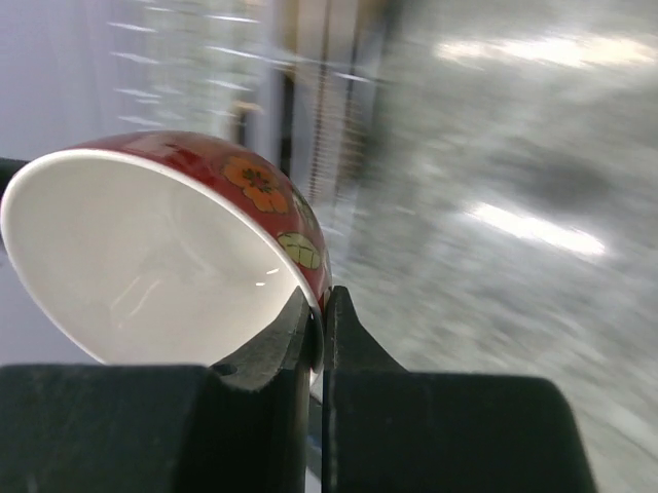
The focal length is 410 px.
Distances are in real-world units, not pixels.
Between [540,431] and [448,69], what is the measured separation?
0.262 m

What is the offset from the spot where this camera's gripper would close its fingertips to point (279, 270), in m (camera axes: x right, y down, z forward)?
(-0.020, -0.007, 0.026)

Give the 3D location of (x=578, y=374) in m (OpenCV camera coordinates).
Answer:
(0.145, 0.078, 0.240)

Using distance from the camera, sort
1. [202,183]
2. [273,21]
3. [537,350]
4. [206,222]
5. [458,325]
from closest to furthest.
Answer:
[202,183] → [206,222] → [537,350] → [458,325] → [273,21]

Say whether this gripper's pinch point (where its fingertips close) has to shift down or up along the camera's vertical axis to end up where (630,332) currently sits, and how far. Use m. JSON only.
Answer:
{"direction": "down", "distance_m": 0.028}

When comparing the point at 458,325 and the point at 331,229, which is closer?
the point at 458,325

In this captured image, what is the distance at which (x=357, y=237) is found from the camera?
35.6 cm

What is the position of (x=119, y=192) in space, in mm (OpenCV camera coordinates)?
(-79, -19, 147)

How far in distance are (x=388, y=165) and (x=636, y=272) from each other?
0.172 m

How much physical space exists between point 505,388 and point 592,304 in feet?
0.764

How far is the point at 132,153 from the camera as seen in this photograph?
105 mm

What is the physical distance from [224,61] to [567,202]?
38.0 centimetres

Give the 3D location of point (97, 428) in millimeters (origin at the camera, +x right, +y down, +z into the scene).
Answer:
(-19, 14, 31)

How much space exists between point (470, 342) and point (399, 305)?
0.067 metres

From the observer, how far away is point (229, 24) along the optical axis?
0.418 metres

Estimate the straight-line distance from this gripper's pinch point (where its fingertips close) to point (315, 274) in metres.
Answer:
0.029

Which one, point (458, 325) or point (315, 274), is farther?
point (458, 325)

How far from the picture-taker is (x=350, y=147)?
282mm

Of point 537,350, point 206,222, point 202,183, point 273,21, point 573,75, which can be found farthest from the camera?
point 273,21

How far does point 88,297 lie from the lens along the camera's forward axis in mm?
158

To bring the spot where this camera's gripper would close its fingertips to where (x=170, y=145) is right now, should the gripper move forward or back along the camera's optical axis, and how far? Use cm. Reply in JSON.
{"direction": "back", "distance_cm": 3.4}

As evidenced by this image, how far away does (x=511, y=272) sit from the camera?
0.256 meters

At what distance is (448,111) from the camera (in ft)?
0.855

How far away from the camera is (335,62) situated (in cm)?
29.4

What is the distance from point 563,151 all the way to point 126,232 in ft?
0.718

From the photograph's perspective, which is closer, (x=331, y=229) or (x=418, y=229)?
(x=418, y=229)

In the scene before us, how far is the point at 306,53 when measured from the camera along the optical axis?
29.8cm
